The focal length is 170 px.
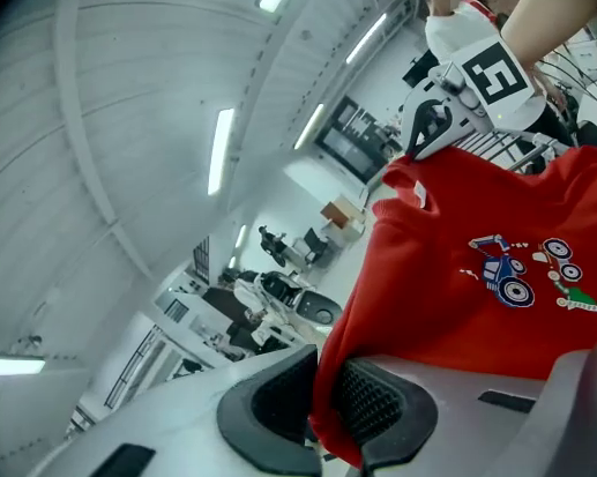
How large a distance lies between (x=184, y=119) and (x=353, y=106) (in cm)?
469.6

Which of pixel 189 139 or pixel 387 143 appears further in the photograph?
pixel 387 143

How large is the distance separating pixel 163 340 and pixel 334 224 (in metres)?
3.808

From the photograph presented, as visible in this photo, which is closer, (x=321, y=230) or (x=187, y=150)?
(x=187, y=150)

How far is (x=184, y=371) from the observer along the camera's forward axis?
1711mm

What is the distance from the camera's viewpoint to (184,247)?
10.037 feet

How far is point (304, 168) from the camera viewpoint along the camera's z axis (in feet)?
14.665

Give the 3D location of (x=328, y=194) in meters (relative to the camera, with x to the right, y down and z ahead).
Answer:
(0.735, -1.109, 4.317)

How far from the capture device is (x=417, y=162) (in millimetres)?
227

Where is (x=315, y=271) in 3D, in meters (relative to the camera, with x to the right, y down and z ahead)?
(0.432, 0.843, 4.333)

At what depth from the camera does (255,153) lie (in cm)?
343.2

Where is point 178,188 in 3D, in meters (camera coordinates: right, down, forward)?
(-1.667, -0.715, 2.222)

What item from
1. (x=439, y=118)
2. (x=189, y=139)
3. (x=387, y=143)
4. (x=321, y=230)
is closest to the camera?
(x=439, y=118)

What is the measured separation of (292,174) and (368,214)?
215.0 centimetres

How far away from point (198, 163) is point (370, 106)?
15.433 ft

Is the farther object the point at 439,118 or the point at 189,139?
the point at 189,139

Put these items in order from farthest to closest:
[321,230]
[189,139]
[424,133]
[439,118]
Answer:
[321,230] > [189,139] > [424,133] > [439,118]

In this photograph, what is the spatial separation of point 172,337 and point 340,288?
9.473 feet

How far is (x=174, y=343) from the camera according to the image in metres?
2.198

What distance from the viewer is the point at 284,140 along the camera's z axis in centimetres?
418.2

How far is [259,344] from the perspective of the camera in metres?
2.663

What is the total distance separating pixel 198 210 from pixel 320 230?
269.9 centimetres

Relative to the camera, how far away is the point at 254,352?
8.308 ft
